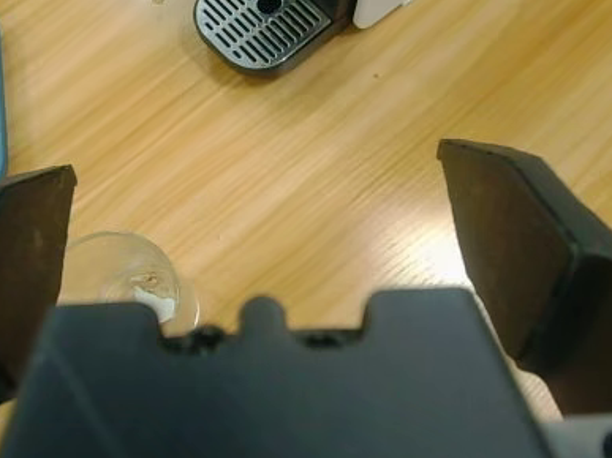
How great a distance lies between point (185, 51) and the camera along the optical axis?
34.2 centimetres

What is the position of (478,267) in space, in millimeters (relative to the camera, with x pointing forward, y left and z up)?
(110, -38, -8)

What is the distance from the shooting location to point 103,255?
0.30m

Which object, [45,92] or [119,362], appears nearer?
[119,362]

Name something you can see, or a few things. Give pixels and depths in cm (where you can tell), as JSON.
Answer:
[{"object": "glass", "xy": [125, 274]}, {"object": "grate", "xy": [261, 33], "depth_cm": 32.1}]

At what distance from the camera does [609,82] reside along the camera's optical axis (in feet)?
1.17

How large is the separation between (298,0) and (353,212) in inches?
6.15

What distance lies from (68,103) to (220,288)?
179 mm

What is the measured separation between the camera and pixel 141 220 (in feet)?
1.03

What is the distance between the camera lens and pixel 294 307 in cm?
30.8

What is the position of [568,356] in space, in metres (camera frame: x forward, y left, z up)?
(0.088, -0.045, -0.022)

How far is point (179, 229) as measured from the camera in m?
0.31

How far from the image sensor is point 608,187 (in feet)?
1.11

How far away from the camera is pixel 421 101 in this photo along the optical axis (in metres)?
0.34

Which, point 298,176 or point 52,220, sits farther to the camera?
point 298,176

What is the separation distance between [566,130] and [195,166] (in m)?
0.26

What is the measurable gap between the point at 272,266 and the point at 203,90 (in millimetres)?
140

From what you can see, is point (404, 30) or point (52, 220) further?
point (404, 30)
